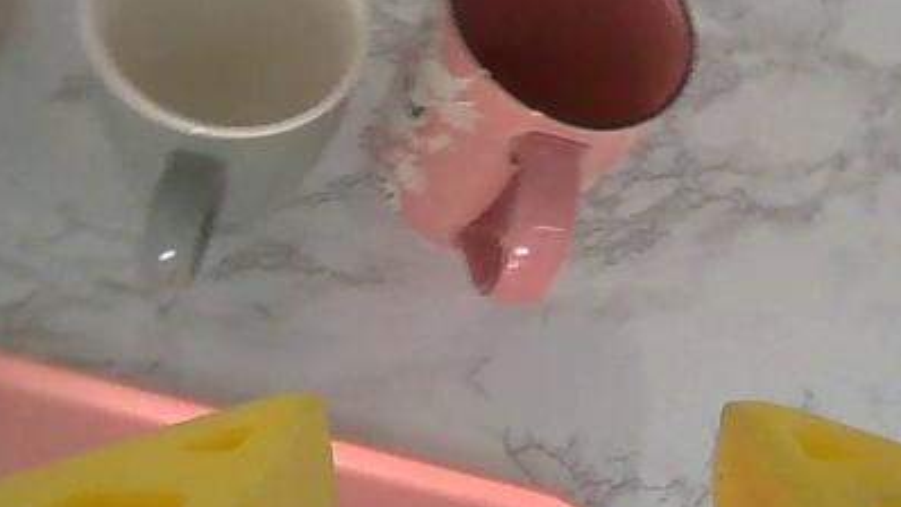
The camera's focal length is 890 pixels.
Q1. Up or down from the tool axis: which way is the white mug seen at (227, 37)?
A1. down

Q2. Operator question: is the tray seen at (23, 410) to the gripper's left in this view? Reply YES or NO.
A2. YES.

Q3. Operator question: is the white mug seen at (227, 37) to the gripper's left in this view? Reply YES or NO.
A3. YES.

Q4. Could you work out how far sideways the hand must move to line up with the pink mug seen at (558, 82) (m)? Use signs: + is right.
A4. 0.010

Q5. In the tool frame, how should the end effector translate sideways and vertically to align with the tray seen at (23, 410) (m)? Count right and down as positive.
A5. (-0.161, 0.133)

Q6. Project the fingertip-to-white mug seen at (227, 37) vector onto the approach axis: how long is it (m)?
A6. 0.207

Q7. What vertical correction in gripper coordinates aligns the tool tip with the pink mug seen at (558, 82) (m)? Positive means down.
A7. 0.066

